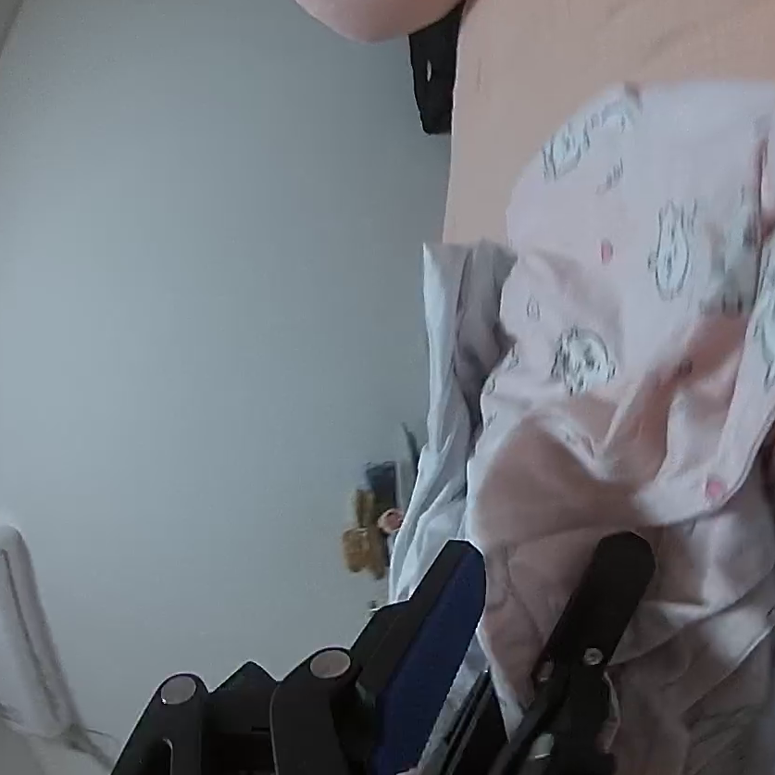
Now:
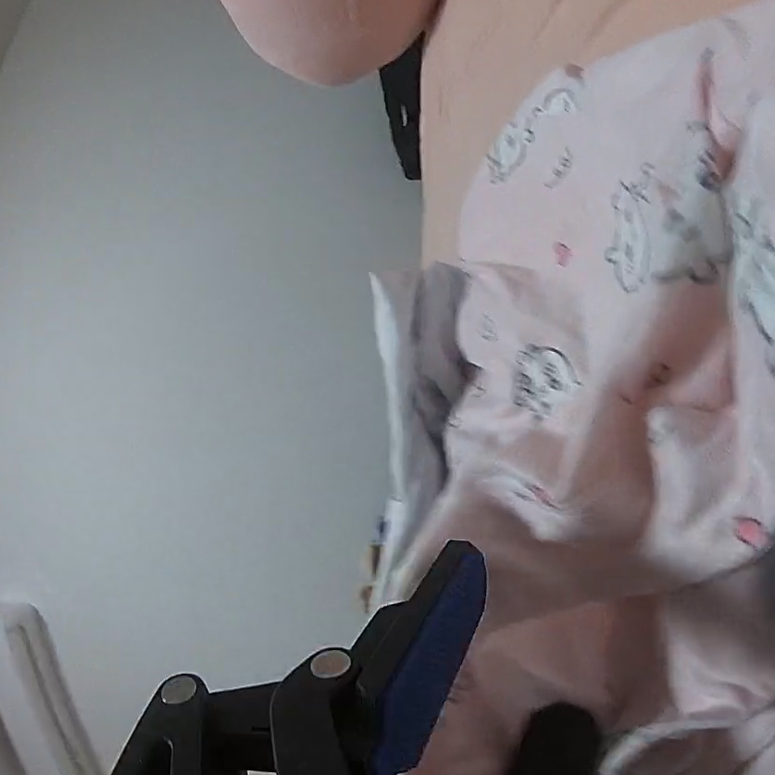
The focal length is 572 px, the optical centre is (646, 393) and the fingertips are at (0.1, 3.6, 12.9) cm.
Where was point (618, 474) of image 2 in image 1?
[642, 435]
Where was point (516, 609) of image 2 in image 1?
[548, 525]
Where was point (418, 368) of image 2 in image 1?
[459, 334]
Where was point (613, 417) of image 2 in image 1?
[647, 394]
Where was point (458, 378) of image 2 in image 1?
[495, 347]
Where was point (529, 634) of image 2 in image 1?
[555, 547]
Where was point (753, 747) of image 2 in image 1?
[730, 666]
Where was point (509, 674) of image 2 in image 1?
[532, 582]
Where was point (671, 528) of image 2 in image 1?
[666, 478]
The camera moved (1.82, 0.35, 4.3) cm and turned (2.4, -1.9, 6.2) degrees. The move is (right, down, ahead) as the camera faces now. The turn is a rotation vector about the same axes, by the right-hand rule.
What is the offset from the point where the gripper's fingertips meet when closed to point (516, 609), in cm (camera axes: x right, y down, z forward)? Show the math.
Same point in image 1: (548, 525)
Lens distortion: too large to triangulate
Depth: about 11.7 cm
Right of the camera: about -2.9 cm
Down from the camera: about 4.8 cm
From the fingertips = (right, down, depth) - fingertips = (-2.9, 4.8, 11.7) - (0.1, 3.6, 12.9) = (-3.0, 1.2, -1.2) cm
Between the fingers? maybe
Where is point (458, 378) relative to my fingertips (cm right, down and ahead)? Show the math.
Same point in image 1: (495, 347)
Lens distortion: small
Corrected for the turn = (495, 347) rotated by (-2.4, 1.9, -6.2) degrees = (513, 387)
Disparity in x = 513 - 458 = 55 px
Pixels from centre = 513 - 646 = -133 px
Depth = (focal length * move right - pixels from centre * move ahead) / disparity = (572 * 1.82 - (-133) * 4.3) / 55 = (1041.04 - (-571.9)) / 55 = 1612.94 / 55 = 29.3 cm
Right of the camera: about -10.0 cm
Down from the camera: about -0.8 cm
From the fingertips = (right, down, depth) - fingertips = (-10.0, -0.8, 29.3) - (0.1, 3.6, 12.9) = (-10.1, -4.4, 16.4) cm
Between the fingers? no
